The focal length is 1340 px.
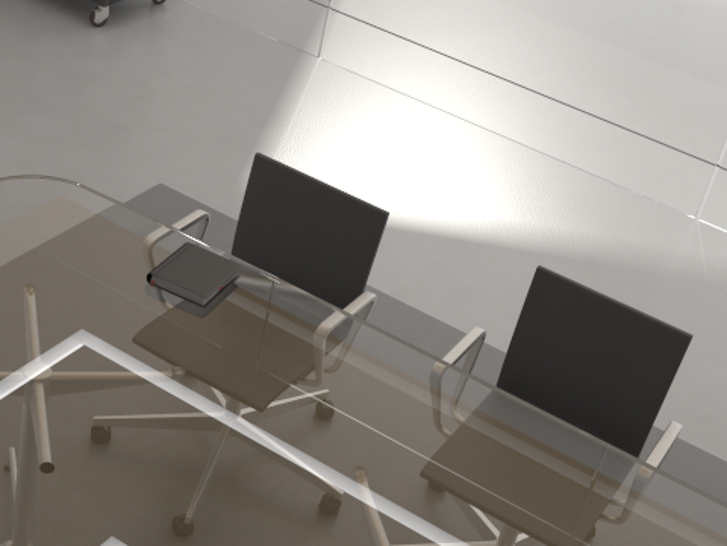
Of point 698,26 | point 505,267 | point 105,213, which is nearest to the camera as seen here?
point 105,213

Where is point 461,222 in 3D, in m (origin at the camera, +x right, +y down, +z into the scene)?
(0.38, -0.20, 5.24)

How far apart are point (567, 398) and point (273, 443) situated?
3.35 ft

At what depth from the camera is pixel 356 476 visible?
275cm

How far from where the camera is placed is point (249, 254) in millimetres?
3756

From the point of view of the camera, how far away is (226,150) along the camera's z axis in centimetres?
534

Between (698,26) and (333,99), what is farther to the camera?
(333,99)

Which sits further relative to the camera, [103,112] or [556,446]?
[103,112]

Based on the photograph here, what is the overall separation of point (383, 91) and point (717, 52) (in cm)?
151

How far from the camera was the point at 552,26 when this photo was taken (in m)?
5.64

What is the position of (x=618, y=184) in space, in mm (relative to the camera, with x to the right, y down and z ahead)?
(1084, -378, 5774)

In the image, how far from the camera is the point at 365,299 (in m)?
3.45

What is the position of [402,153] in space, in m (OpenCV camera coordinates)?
(0.16, -0.50, 5.63)

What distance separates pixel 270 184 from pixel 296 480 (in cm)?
117

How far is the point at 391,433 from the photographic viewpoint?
2.90 metres

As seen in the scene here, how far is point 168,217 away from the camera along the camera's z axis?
4824mm

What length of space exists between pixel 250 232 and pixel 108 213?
18.5 inches

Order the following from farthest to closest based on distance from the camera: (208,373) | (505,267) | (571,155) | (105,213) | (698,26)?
(571,155) > (698,26) > (505,267) > (105,213) > (208,373)

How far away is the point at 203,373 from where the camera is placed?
116 inches

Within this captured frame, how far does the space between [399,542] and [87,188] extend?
4.55ft

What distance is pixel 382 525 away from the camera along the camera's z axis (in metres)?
2.65

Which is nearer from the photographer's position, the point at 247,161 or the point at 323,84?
the point at 247,161

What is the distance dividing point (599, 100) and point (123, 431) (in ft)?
11.3
